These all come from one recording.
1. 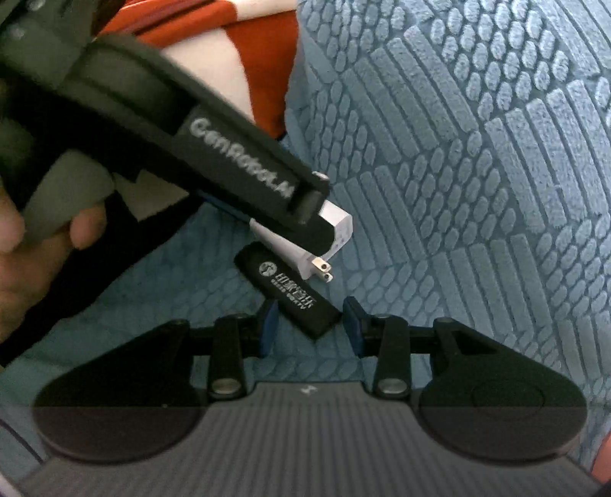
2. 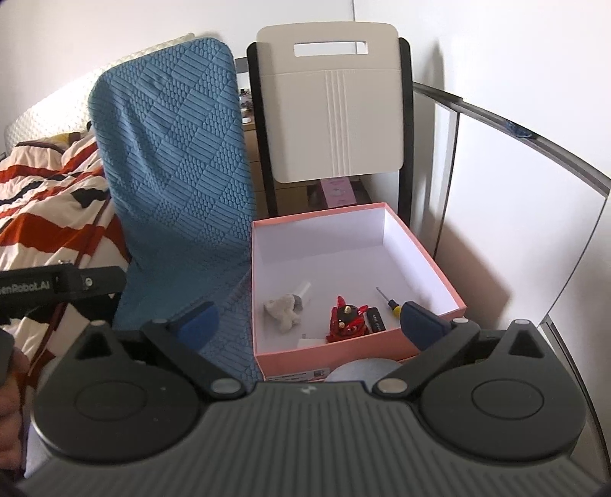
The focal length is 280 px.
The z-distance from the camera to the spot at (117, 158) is 481 millimeters.
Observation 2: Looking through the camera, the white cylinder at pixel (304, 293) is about 495 millimeters away.
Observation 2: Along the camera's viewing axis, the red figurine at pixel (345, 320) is 388 millimeters out.
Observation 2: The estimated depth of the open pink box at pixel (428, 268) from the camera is 426 millimeters.
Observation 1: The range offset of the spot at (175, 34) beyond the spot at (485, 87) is 20 millimeters.
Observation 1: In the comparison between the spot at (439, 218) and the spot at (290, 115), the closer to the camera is the spot at (439, 218).
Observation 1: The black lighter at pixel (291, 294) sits 148 millimeters from the camera.
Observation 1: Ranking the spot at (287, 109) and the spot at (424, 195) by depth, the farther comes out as the spot at (287, 109).
